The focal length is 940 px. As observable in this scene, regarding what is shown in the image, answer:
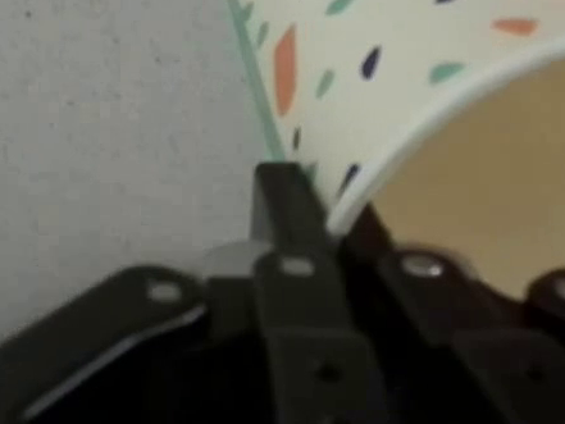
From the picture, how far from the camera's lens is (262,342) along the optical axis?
4.33 inches

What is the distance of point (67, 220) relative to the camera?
1.674 ft

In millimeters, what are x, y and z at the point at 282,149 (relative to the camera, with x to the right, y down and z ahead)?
(0, -12, 173)

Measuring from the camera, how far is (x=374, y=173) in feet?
0.466

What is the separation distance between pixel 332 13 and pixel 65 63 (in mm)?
268

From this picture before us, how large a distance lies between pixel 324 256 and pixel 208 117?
1.173ft

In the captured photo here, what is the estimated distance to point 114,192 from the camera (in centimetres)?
50.7

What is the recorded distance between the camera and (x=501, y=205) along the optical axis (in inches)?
8.33

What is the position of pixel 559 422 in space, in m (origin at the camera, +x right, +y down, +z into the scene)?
(0.026, 0.020, 0.097)

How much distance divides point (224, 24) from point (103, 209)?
0.455 feet

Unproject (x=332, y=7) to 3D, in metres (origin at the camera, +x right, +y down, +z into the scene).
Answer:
(0.009, -0.037, 0.169)

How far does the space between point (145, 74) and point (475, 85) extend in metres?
0.318

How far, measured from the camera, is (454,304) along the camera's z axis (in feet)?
0.408

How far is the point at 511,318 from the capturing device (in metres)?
0.128

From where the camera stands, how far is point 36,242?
517 millimetres

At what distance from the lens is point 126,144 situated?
0.476m
